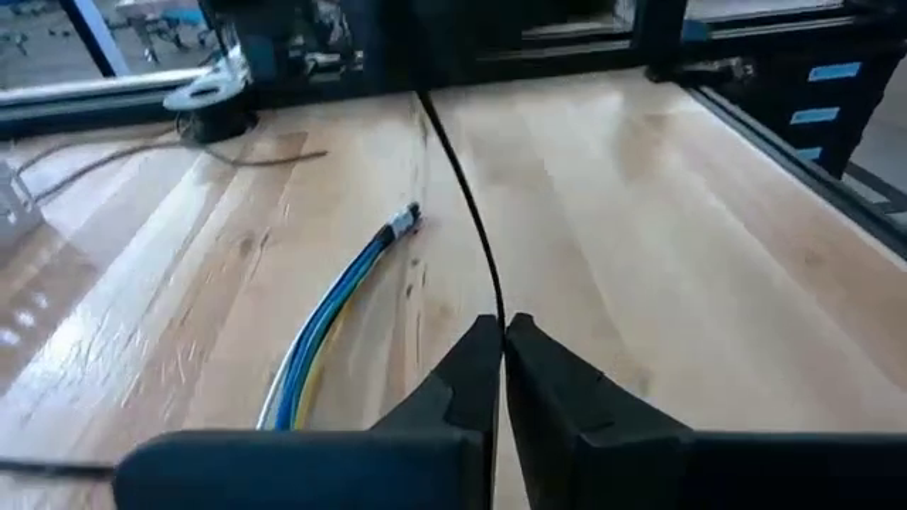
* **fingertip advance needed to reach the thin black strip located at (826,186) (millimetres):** 153
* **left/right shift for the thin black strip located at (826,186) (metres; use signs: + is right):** 0.194
